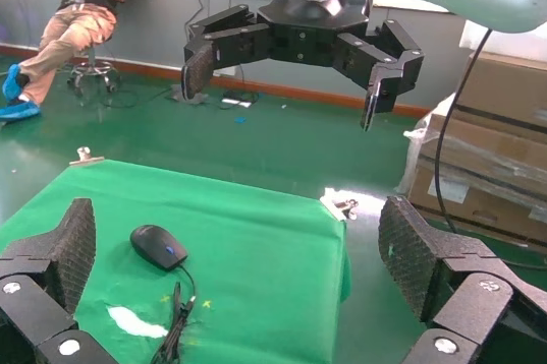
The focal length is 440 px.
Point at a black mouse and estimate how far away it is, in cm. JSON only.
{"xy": [158, 245], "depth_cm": 72.2}
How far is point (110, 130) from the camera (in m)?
2.723
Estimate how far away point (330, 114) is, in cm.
301.0
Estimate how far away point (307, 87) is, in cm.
314.0
